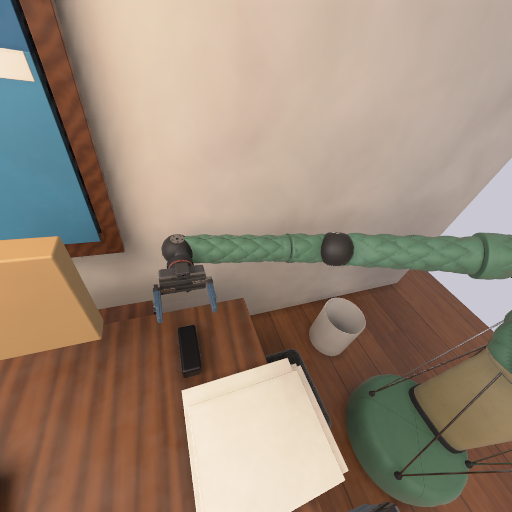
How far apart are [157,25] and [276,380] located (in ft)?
3.024

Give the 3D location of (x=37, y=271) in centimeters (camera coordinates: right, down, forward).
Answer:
(-32.8, 2.3, 35.1)

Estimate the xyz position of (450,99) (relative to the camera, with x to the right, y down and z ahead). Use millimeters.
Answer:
(798, -642, 959)

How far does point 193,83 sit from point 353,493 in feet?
5.771

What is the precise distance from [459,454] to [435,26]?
1728 millimetres

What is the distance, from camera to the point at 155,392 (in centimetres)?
57.6

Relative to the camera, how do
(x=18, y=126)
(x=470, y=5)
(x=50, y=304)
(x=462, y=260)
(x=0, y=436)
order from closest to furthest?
(x=50, y=304)
(x=0, y=436)
(x=18, y=126)
(x=462, y=260)
(x=470, y=5)

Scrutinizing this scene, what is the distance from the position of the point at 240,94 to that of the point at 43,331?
76.1cm

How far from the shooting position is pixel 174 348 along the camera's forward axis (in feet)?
2.165

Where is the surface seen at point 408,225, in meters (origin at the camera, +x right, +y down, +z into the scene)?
(1.008, -0.201, 1.543)

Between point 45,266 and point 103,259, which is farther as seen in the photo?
point 103,259

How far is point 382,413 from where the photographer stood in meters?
1.158

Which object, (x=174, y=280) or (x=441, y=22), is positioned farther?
(x=441, y=22)

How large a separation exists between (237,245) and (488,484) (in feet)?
5.962

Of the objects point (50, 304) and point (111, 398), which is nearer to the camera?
point (50, 304)

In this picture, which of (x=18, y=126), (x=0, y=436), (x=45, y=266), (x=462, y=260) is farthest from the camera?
(x=462, y=260)

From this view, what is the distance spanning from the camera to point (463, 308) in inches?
83.08

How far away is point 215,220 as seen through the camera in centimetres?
98.7

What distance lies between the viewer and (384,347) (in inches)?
66.13

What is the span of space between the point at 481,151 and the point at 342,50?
1108mm

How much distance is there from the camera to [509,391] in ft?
2.776

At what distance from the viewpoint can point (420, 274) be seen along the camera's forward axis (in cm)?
235.7

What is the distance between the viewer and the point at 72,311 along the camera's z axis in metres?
0.431
